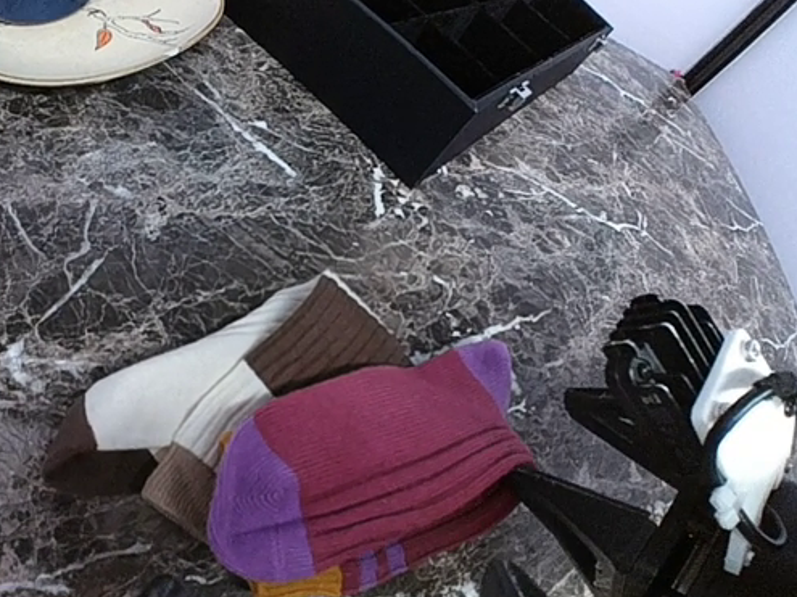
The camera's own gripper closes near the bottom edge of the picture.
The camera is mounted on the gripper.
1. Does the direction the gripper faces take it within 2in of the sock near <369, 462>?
no
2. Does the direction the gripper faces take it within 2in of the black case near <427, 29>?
no
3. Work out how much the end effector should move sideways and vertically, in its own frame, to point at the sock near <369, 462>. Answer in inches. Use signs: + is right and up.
0.6, -2.5
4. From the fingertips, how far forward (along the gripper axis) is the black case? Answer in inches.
13.3
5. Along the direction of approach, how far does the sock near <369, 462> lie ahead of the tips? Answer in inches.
4.4
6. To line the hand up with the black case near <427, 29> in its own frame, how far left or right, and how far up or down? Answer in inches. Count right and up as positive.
2.7, 4.7
